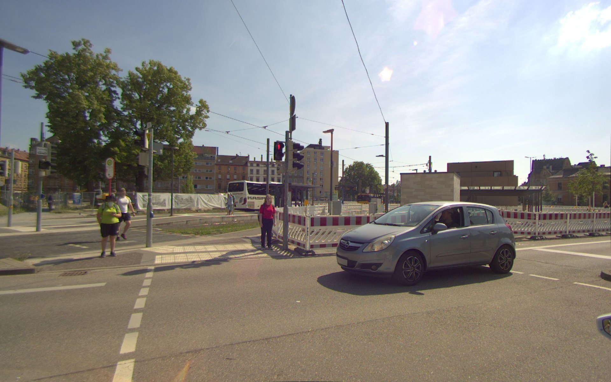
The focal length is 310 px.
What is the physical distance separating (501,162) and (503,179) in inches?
378

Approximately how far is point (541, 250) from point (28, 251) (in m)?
14.4

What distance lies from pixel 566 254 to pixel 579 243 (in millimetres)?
3257

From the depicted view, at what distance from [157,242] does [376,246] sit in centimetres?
743

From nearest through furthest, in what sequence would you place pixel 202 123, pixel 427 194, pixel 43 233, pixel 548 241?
pixel 548 241
pixel 43 233
pixel 427 194
pixel 202 123

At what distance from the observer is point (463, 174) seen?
41719 mm

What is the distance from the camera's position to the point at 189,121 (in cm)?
4993

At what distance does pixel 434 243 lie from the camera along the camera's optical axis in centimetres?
571

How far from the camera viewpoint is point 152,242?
1000 centimetres

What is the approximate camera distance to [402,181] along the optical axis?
684 inches

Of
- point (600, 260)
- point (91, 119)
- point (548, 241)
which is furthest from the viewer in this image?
point (91, 119)

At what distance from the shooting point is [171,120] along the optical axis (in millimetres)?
44151

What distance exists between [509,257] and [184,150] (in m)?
45.8

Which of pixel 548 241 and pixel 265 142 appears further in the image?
pixel 265 142

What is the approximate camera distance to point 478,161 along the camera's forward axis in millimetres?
48893

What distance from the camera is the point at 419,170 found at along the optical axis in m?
16.9

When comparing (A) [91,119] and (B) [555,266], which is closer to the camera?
(B) [555,266]

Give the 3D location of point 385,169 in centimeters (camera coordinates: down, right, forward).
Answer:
(-176, 583, 2363)

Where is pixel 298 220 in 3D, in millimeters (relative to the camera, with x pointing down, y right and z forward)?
(770, -282, 9254)

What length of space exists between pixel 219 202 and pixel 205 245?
29.3 meters

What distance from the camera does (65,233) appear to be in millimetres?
12348

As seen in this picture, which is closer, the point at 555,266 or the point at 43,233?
the point at 555,266

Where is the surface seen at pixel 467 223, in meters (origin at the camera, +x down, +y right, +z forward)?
(0.60, 3.27, 6.43)
